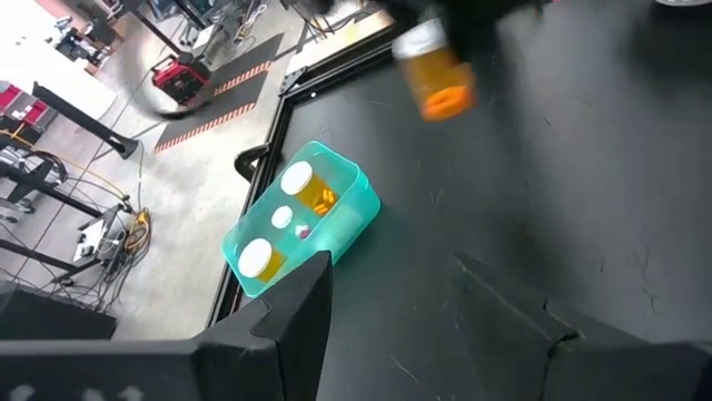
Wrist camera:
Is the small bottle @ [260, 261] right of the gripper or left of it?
left

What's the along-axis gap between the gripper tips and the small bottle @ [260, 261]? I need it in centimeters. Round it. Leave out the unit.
26

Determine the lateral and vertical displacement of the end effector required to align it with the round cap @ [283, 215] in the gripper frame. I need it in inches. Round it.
left by 4; down by 4

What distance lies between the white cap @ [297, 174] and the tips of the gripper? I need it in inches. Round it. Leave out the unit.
14

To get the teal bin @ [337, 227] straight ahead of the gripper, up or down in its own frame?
down

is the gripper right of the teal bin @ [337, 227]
Yes.

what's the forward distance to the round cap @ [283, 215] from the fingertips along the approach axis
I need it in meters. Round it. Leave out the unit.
0.30

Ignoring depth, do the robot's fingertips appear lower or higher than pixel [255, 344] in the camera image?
Higher.

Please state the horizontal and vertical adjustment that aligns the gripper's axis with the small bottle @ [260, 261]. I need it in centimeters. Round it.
left by 12; down by 14

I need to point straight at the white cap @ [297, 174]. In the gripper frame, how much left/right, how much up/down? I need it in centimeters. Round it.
left by 9; down by 6

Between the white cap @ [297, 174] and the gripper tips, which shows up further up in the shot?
The white cap @ [297, 174].

